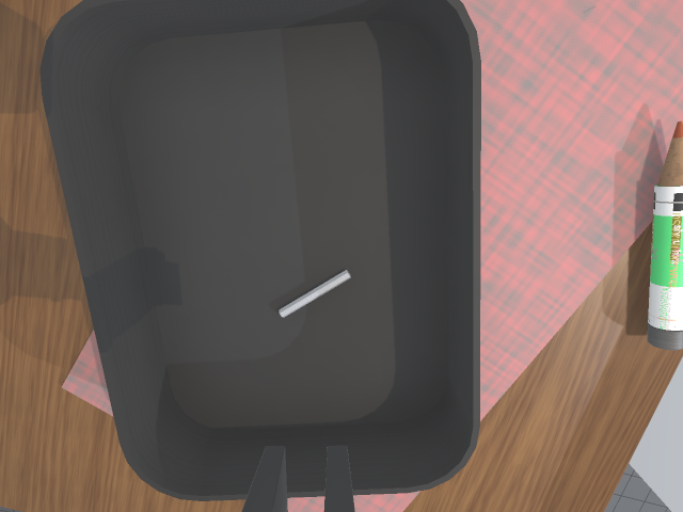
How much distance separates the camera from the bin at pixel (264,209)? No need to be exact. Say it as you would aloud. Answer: two hundred thirty-nine millimetres
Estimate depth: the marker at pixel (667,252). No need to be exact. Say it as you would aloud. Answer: two hundred twenty-six millimetres
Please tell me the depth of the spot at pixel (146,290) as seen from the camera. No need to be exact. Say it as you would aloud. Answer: two hundred forty-five millimetres
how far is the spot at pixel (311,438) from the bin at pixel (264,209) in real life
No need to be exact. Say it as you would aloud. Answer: one hundred forty-two millimetres
